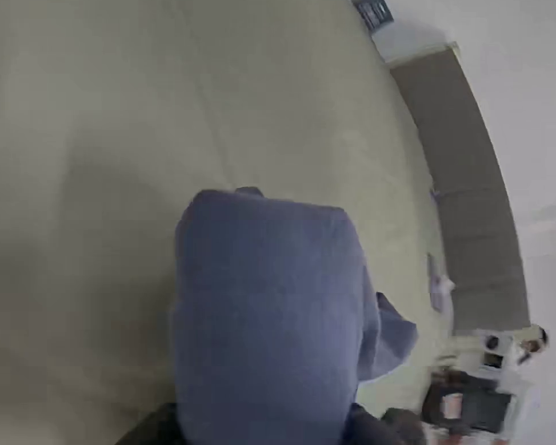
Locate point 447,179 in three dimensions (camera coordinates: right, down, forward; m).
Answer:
(0.602, -0.164, 1.060)

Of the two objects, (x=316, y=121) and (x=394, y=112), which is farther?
(x=394, y=112)

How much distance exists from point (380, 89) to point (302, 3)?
0.450 m

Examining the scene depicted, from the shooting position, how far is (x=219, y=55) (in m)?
0.205

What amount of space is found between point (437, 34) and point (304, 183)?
1377 millimetres

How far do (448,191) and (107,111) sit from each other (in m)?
1.145

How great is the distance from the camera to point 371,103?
0.628 metres

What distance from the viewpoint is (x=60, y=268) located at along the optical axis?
96 millimetres

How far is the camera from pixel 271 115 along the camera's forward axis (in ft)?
0.817

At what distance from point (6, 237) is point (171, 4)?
0.172 metres

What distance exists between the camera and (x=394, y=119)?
84.1cm

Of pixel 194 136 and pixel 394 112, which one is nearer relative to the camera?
pixel 194 136

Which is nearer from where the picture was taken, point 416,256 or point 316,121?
point 316,121

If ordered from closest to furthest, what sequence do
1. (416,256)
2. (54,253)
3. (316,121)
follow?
1. (54,253)
2. (316,121)
3. (416,256)

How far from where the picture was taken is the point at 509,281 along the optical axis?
0.885 meters

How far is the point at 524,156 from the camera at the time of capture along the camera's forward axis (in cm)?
223.9

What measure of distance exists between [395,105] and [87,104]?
3.220ft

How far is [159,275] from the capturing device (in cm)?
13.1

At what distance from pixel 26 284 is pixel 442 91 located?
1.397 meters

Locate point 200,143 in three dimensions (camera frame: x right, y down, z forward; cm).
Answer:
(-4.2, -4.4, 17.2)

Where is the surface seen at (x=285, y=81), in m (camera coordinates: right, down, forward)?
(0.008, -0.133, 0.290)

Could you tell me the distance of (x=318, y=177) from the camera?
0.984 feet

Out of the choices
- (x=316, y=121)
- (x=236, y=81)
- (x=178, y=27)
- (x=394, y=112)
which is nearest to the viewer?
(x=178, y=27)
